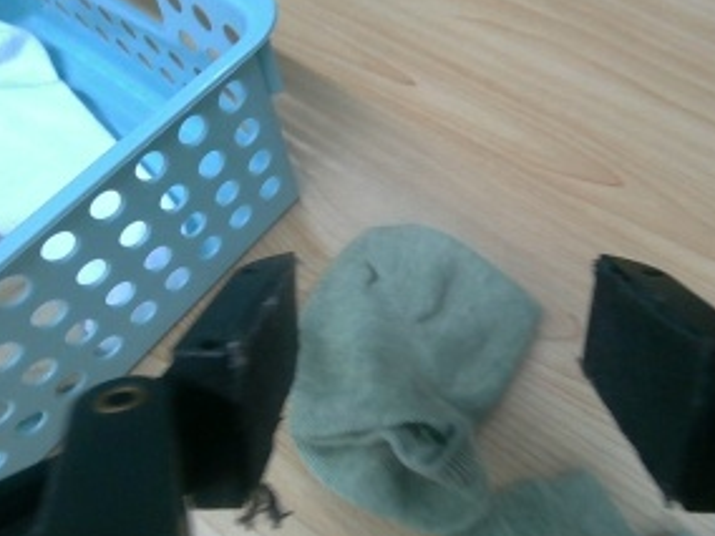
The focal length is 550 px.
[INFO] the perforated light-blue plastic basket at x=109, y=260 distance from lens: 154 millimeters
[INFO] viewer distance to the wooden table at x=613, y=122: 221 millimeters
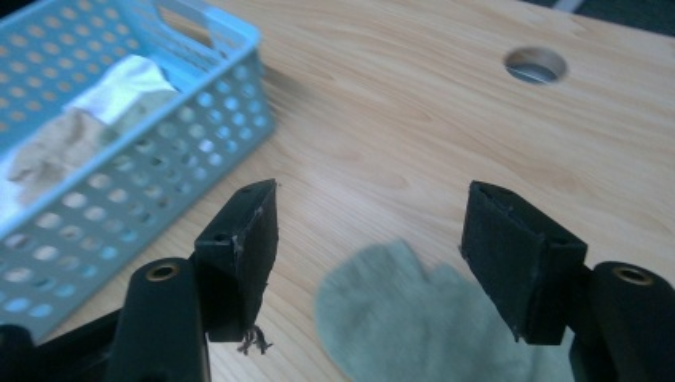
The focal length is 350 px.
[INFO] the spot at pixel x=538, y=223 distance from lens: 75 millimeters
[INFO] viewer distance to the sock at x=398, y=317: 190 millimeters
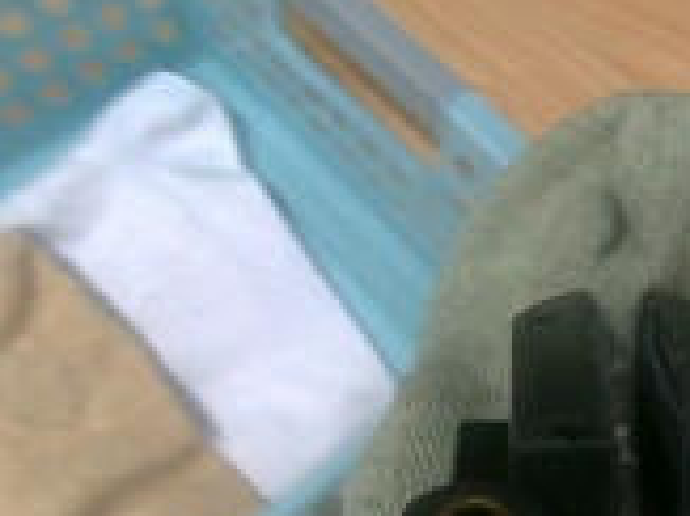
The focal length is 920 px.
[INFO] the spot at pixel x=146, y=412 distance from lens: 281 millimeters
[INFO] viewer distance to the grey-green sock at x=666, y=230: 98 millimeters
